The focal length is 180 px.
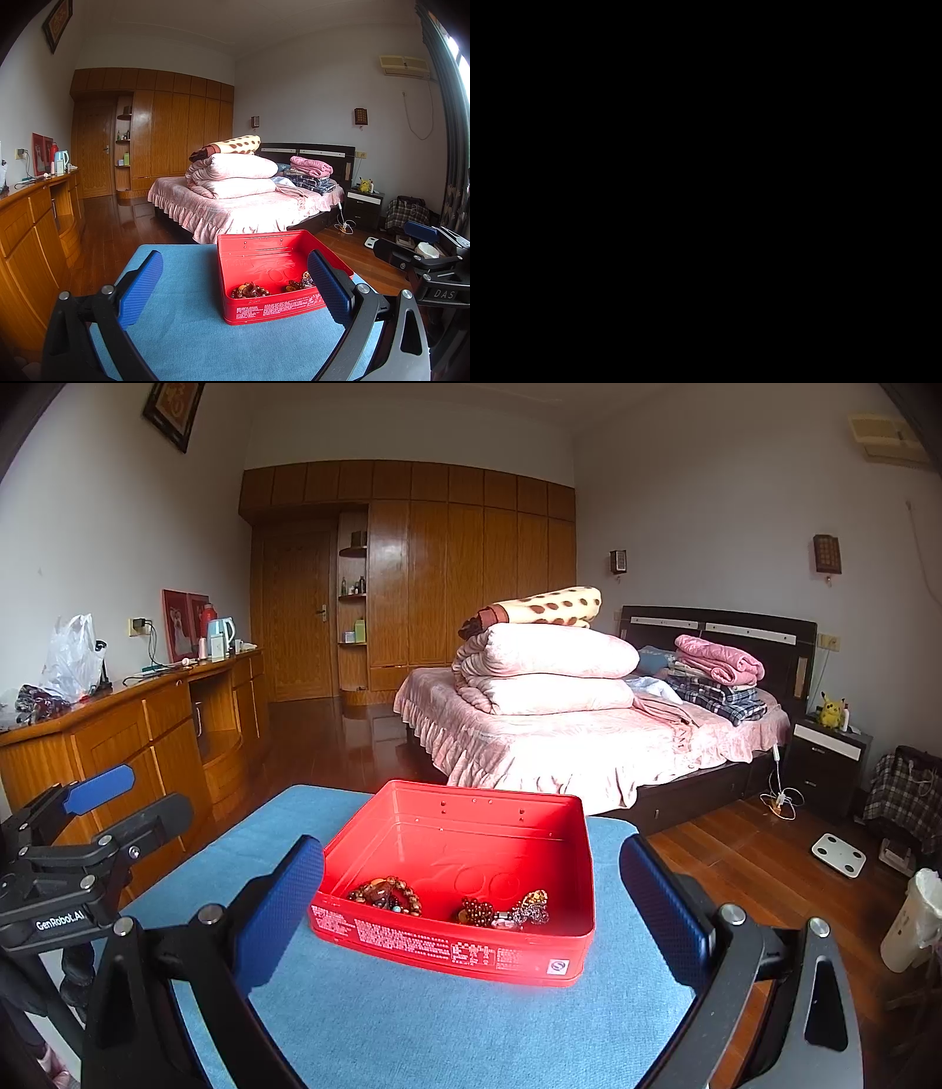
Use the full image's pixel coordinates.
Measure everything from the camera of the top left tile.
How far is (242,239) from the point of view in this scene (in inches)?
18.09

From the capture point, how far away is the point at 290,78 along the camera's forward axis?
2.662m

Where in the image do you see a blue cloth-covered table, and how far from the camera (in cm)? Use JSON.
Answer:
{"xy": [182, 337], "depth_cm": 21.3}

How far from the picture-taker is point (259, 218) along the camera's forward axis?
1.152m

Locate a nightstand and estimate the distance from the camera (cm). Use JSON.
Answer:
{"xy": [364, 205], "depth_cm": 176.3}

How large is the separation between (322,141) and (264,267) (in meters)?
2.634

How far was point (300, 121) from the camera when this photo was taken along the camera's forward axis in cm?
271.3

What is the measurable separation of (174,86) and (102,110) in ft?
5.166

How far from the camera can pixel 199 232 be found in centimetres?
119.3

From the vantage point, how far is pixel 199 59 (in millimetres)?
3094

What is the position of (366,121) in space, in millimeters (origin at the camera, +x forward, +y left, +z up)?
(1837, -1822, 1080)

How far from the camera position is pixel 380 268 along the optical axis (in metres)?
1.063

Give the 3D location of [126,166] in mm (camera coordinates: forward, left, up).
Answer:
(2896, 2017, 621)

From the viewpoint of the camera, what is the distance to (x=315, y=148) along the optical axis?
254.6 centimetres

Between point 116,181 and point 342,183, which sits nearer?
point 342,183

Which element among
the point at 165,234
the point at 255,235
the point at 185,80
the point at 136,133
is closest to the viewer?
the point at 255,235

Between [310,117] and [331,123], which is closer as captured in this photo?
[331,123]

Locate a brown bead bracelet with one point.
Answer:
(250,289)

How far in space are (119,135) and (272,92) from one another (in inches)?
121.25

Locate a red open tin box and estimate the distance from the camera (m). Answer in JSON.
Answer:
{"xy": [273, 308], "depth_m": 0.248}

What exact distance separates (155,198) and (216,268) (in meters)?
1.979
